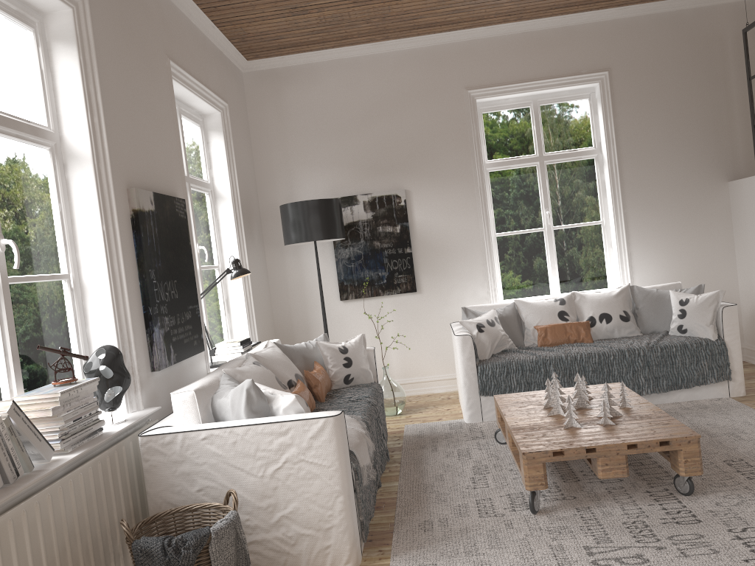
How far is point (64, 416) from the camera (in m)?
2.519
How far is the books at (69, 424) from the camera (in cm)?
253.2
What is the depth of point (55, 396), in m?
2.503
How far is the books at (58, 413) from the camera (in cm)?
252.0
